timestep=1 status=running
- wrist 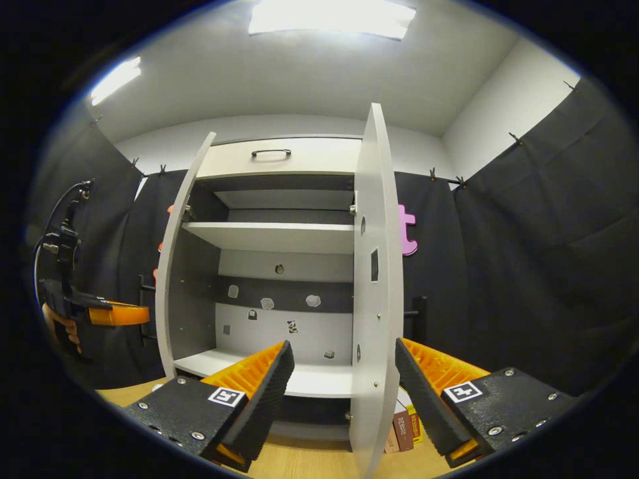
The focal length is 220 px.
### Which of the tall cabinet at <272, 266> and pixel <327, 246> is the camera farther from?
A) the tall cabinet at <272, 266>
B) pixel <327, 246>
A

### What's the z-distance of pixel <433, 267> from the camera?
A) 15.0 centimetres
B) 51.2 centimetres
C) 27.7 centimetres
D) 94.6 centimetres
D

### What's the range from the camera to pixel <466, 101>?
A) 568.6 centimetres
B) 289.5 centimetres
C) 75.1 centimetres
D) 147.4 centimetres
D

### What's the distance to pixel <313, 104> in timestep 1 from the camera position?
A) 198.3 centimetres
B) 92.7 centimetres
A

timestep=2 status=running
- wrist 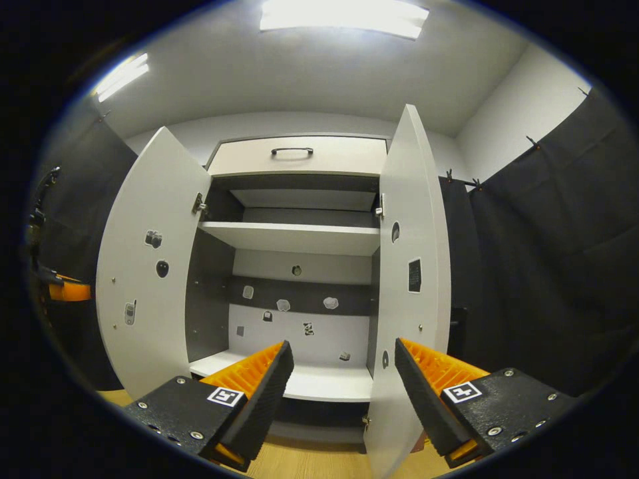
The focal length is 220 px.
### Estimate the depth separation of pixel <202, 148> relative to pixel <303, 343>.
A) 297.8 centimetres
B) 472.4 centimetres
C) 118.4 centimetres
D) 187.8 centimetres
C

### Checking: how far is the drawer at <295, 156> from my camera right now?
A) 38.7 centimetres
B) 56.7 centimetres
B

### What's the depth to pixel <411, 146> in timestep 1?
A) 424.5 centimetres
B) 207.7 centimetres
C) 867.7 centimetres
B

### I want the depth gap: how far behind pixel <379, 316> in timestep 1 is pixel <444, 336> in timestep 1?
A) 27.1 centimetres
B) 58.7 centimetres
B

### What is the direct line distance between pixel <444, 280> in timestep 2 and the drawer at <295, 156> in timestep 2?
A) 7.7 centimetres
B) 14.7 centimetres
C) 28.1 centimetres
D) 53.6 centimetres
D

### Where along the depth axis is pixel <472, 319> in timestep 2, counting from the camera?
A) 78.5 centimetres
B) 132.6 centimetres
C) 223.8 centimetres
A

